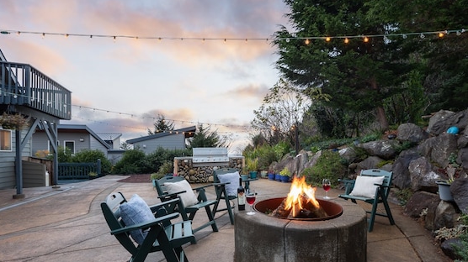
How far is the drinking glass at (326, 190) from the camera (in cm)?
353.4
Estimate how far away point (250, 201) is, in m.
2.727
